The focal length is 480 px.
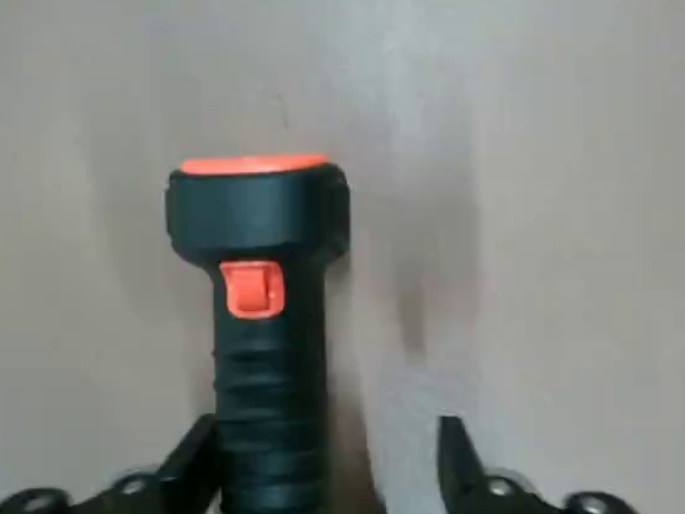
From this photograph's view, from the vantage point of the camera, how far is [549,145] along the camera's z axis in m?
0.18

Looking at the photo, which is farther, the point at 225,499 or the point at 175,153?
the point at 175,153

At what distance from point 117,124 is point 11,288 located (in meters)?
0.08

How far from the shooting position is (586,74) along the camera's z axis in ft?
0.58

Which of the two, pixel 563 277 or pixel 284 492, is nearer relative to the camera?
pixel 284 492

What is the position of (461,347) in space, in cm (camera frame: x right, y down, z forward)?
(4.8, 3.6, 18.9)

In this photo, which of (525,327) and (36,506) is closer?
(36,506)

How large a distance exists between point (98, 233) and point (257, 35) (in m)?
0.10

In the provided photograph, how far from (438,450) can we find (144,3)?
19.1 cm

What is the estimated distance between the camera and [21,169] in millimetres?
193

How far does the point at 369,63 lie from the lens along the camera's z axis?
0.598 feet

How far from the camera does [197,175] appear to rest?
12.2cm

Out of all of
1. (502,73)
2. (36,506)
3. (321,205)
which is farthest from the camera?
(502,73)

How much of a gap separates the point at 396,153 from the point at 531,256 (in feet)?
0.22

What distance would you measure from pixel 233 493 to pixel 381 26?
16.6cm

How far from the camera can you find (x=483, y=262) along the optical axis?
0.19 metres

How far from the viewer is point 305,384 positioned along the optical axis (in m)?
0.13

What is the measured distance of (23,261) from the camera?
0.642ft

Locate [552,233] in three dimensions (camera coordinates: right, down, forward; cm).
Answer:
(8.2, -0.9, 18.3)

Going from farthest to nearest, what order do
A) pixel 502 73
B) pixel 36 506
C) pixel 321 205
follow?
1. pixel 502 73
2. pixel 321 205
3. pixel 36 506

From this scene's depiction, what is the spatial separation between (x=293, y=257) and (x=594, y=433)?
0.495 feet

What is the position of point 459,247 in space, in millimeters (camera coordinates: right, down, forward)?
(46, -3, 186)

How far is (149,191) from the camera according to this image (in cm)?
19.1
